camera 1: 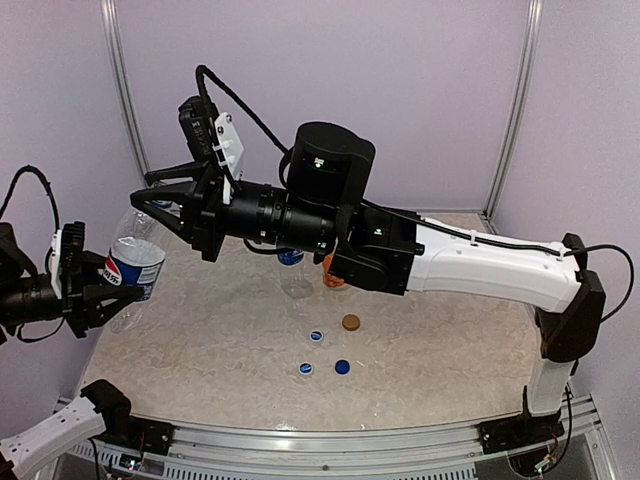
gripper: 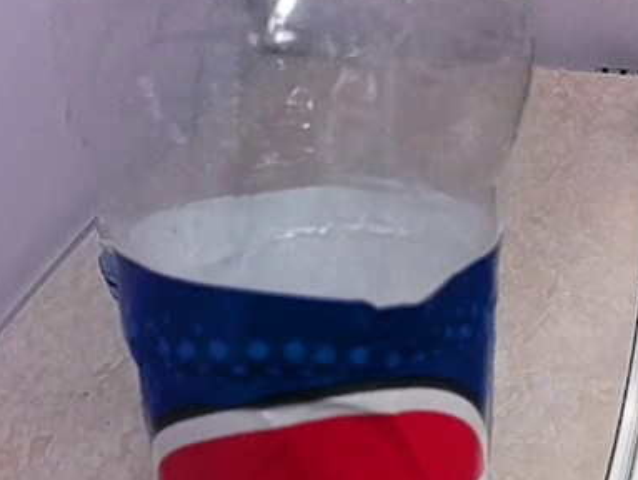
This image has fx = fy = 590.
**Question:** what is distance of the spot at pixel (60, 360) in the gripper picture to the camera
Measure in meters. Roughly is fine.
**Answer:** 0.63

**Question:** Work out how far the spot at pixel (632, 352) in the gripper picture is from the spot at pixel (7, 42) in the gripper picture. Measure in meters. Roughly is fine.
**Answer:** 0.80

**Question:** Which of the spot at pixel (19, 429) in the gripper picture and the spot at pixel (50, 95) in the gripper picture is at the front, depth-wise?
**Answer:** spot at pixel (19, 429) in the gripper picture

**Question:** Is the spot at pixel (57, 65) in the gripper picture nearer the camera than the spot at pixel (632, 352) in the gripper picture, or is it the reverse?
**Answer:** spot at pixel (632, 352) in the gripper picture

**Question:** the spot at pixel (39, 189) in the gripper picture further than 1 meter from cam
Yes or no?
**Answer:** no

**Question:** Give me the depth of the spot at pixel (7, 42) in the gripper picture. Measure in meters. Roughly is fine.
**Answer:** 0.67

